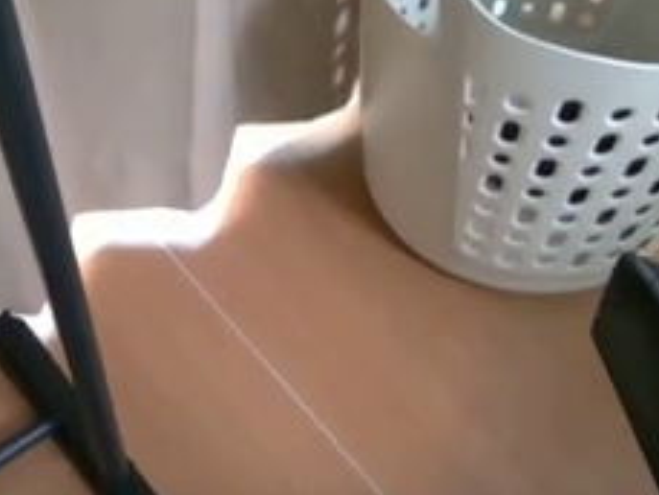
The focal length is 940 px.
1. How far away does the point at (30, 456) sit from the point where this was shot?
roughly 0.799 m
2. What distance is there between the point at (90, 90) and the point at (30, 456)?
roughly 0.326 m
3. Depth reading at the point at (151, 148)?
roughly 0.871 m
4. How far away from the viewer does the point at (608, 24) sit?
roughly 1.066 m
